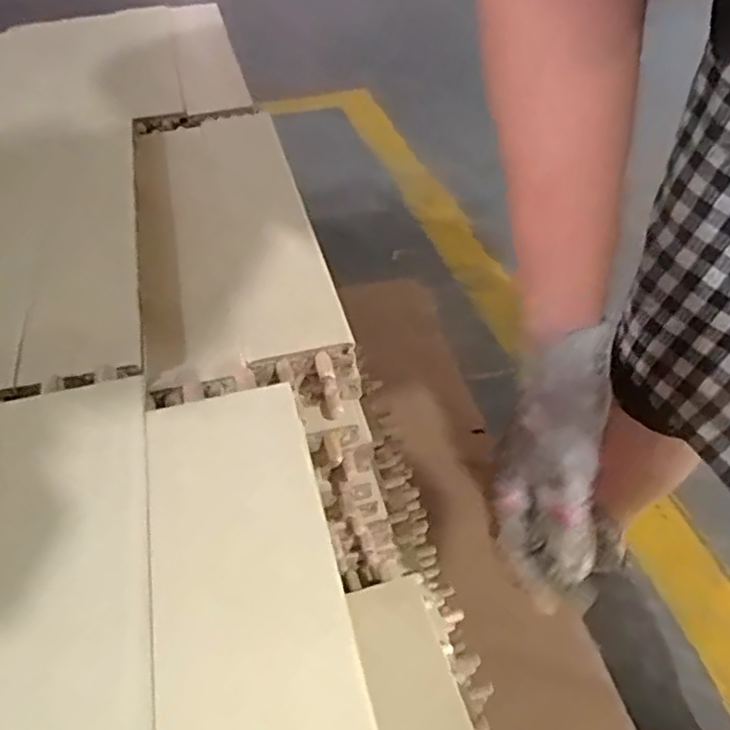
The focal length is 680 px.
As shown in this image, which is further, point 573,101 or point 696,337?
point 696,337

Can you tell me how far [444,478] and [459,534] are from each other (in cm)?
7.7

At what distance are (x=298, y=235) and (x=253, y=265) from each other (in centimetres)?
3.7

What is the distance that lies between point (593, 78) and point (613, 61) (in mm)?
12

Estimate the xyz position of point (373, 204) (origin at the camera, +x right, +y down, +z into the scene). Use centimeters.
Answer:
(2.4, -44.7, 190.8)

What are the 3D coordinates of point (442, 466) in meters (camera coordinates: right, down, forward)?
(0.100, 0.130, 0.879)

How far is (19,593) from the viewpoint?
20.2cm

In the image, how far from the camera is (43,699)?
17.8cm

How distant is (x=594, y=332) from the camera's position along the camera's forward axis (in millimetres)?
356

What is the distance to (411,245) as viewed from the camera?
1.429 metres

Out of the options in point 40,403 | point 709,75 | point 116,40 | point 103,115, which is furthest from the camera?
point 116,40

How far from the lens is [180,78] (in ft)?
2.158

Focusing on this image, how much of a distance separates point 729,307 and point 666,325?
5.1 centimetres

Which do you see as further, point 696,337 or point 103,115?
point 103,115

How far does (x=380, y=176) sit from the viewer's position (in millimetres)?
1925

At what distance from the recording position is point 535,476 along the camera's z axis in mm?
359

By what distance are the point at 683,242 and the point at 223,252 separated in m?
0.342

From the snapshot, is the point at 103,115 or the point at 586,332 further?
the point at 103,115

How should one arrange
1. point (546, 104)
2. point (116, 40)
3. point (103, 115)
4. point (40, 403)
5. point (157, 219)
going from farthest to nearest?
point (116, 40), point (103, 115), point (157, 219), point (546, 104), point (40, 403)

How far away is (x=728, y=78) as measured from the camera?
1.497 feet

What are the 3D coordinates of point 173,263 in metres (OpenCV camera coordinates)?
(-0.112, -0.059, 0.398)

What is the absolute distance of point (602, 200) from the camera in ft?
1.150

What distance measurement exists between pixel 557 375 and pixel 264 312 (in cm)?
15.8
